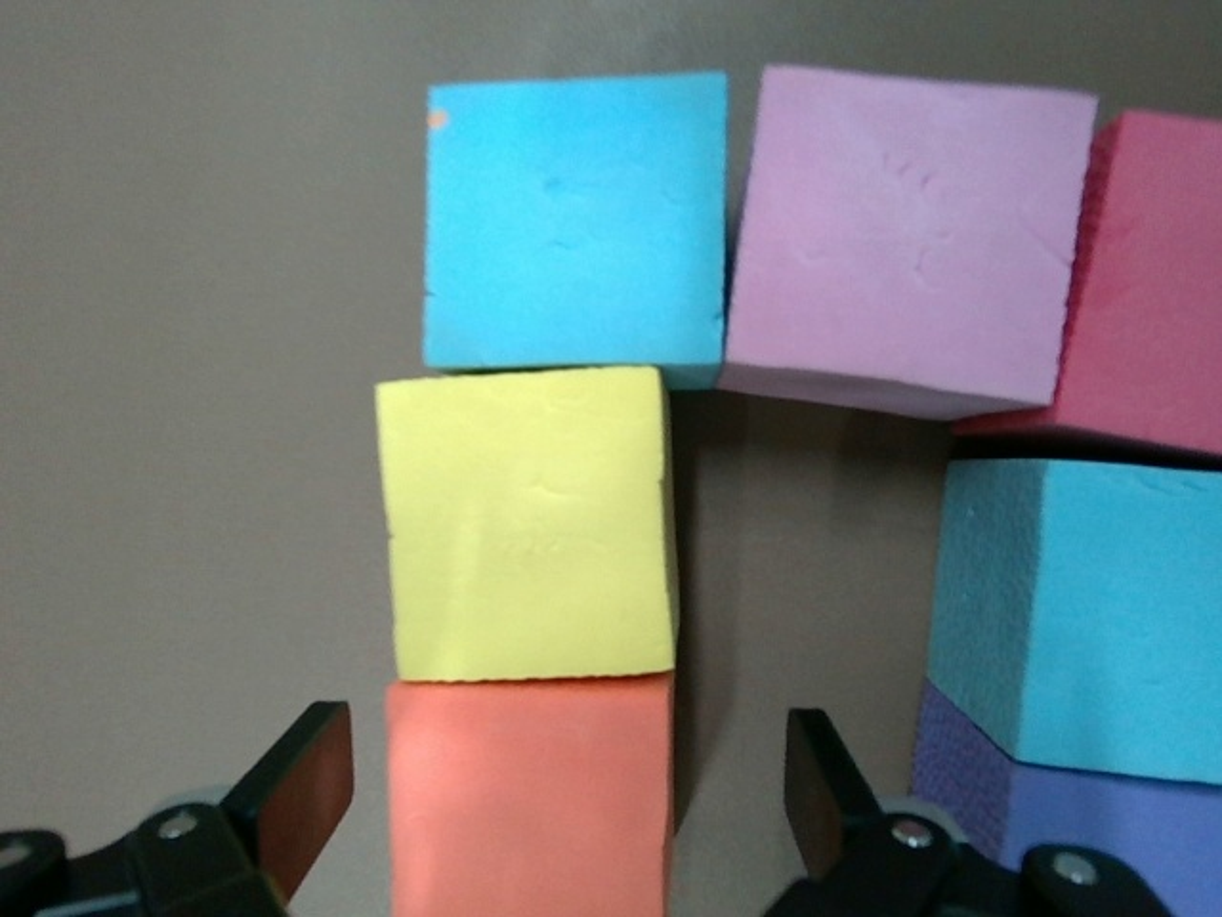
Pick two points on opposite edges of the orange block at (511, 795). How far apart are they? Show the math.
Actual size: about 5.9 cm
Edge pixels: (390, 795), (671, 795)
Size in the image = 671 - 390 = 281 px
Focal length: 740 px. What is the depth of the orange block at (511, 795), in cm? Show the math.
Depth = focal length * actual size / size in the image = 740 * 5.9 / 281 = 15.5 cm
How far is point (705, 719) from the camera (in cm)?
20.7
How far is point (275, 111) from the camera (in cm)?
21.7
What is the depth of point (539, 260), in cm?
14.9
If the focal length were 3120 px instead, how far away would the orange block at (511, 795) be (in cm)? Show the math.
Depth = focal length * actual size / size in the image = 3120 * 5.9 / 281 = 65.5 cm
